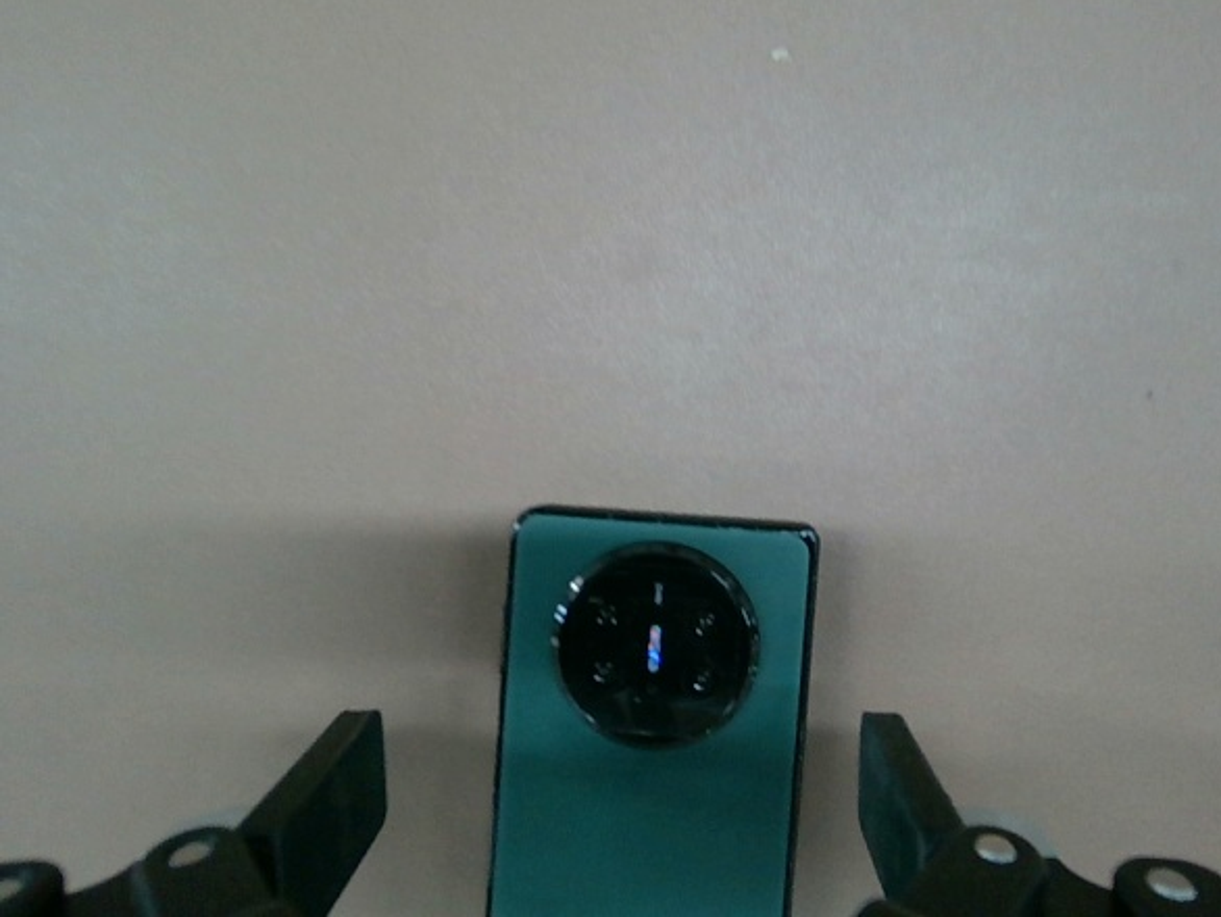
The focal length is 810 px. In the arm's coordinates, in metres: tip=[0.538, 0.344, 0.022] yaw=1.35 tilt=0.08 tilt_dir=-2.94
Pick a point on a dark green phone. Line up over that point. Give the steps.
Dark green phone: pixel (655, 626)
Spot straight below the gripper: (630, 700)
Gap right in the image ≈ 0.005 m
Gap up in the image ≈ 0.017 m
Image right, in the arm's axes = (cos(yaw), sin(yaw)) = (cos(1.35), sin(1.35)) = (0.219, 0.976)
Image up, in the arm's axes = (-sin(yaw), cos(yaw)) = (-0.976, 0.219)
Move = gap right × image right + gap up × image up = 0.005 × (0.219, 0.976) + 0.017 × (-0.976, 0.219) = (-0.015, 0.009) m
New position = tip + move = (0.538, 0.344) + (-0.015, 0.009) = (0.523, 0.353) m
Length of the move = √((-0.015)² + 0.009²) = 0.017 m
Lined up before moving (within 0.02 m)? 0.017 < 0.02, so yes
